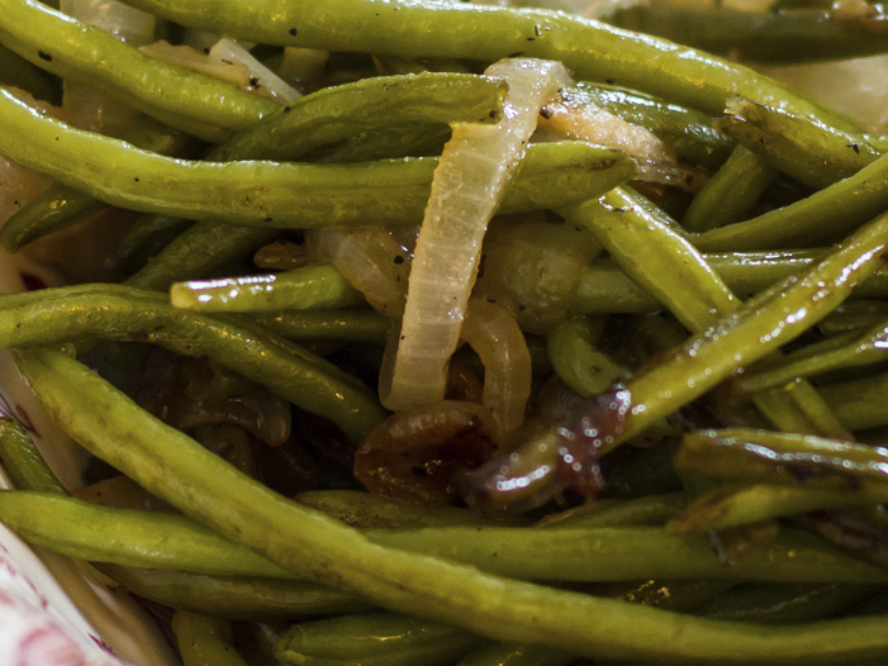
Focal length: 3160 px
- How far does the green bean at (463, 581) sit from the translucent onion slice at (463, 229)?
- approximately 1.7 inches
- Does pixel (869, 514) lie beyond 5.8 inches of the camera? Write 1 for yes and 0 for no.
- 1
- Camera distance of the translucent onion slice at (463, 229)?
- approximately 14.5 inches
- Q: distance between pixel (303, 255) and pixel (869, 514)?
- approximately 3.1 inches
